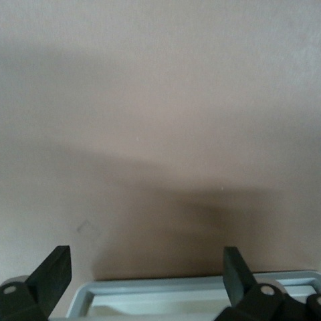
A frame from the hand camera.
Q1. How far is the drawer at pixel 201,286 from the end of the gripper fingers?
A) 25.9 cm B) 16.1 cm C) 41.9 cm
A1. B

